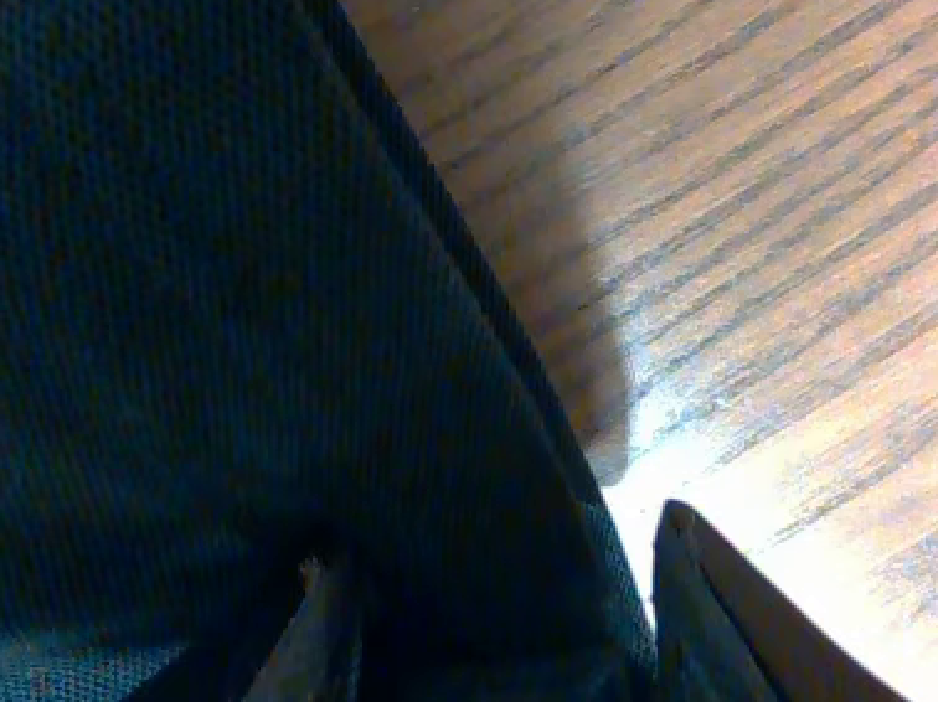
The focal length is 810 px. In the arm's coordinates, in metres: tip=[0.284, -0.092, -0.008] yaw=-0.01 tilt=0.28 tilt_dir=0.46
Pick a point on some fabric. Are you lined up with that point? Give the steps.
Fabric: at (127, 365)
Where the gripper would land: (497, 572)
Gap right in the picture ≈ -0.037 m
Gap up in the picture ≈ 0.028 m
Picture right, in the arm's axes = (cos(yaw), sin(yaw)) = (cos(-0.01), sin(-0.01)) = (1.000, -0.010)
Picture up, in the arm's axes = (-sin(yaw), cos(yaw)) = (0.010, 1.000)
Move = gap right × picture right + gap up × picture up = -0.037 × (1.000, -0.010) + 0.028 × (0.010, 1.000) = (-0.037, 0.028) m
Goal = tip + move = (0.284, -0.092) + (-0.037, 0.028) = (0.247, -0.064) m
Distance to move = √((-0.037)² + 0.028²) = 0.046 m
Lined up (within 0.02 m)? 0.046 ≥ 0.02, so no
